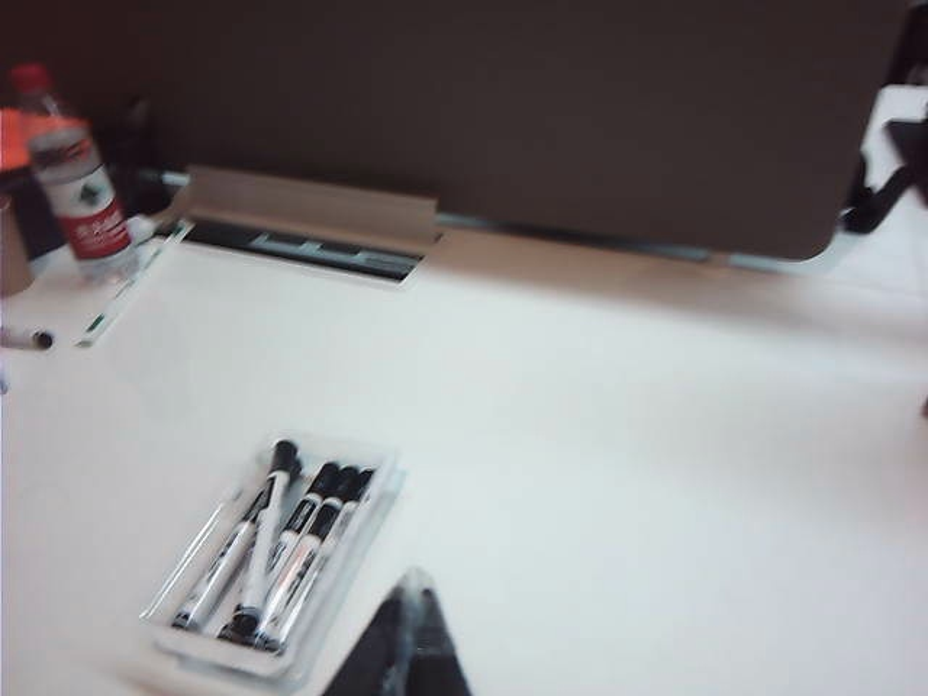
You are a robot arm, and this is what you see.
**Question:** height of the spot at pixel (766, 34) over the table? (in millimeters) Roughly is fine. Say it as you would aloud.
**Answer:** Two hundred forty-three millimetres.

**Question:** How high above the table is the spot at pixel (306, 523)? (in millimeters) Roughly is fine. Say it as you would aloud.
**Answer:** Seventeen millimetres.

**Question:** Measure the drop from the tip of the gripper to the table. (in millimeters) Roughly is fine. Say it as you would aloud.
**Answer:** Two hundred ninety-six millimetres.

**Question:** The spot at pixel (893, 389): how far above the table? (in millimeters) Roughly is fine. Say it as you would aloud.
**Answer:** Zero millimetres.

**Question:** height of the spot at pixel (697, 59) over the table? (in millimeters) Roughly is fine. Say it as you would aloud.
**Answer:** Two hundred nineteen millimetres.

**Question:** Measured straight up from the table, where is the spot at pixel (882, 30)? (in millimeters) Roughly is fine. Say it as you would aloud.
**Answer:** Two hundred fifty millimetres.

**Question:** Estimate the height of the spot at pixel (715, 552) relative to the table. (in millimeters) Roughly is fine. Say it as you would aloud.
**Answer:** Zero millimetres.

